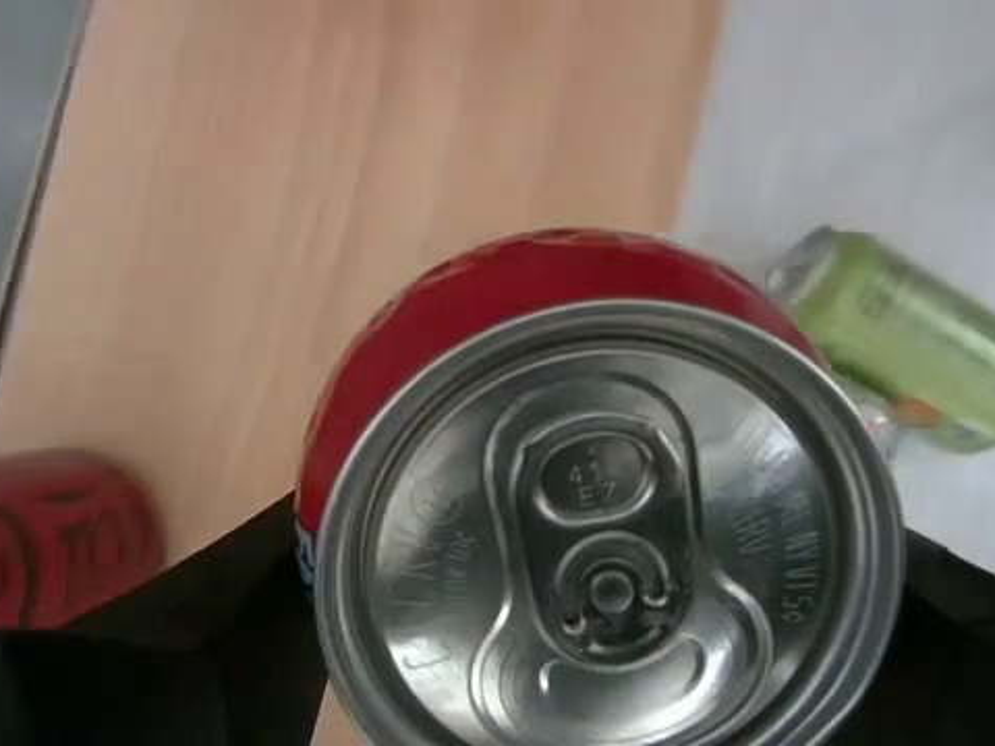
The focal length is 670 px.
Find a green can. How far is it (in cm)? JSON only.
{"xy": [960, 371], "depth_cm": 29.0}
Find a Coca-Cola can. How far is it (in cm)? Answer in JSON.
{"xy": [598, 504], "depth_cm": 6.9}
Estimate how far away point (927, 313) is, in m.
0.288
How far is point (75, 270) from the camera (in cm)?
20.4
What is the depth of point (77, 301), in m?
0.204
